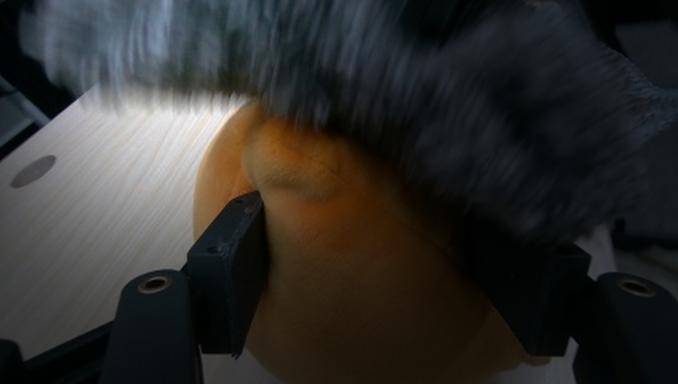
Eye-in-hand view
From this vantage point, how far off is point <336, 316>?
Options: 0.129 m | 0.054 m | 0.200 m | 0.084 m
0.084 m

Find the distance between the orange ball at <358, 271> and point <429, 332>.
0.024 m

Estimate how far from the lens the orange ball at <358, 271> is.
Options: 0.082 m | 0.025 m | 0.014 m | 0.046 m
0.082 m

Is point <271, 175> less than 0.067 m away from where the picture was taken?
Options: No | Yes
No

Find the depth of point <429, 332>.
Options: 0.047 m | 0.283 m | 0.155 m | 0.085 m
0.085 m

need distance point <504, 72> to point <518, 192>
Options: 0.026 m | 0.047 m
0.026 m

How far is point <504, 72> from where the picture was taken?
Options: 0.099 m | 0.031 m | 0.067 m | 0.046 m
0.067 m

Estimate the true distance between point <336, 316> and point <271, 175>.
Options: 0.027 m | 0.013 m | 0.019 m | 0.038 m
0.038 m

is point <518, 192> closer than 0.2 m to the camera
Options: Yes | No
Yes

